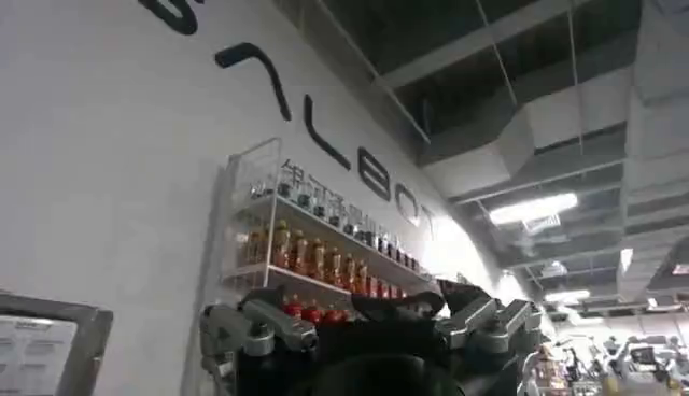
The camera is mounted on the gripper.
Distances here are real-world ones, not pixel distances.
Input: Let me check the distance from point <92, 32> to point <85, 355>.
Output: About 0.423 m.
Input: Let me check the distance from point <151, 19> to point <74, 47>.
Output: About 0.131 m.
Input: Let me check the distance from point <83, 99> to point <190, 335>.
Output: About 0.290 m.
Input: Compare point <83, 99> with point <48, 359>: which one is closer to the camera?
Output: Point <48, 359>.
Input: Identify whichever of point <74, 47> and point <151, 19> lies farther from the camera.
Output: Point <151, 19>.
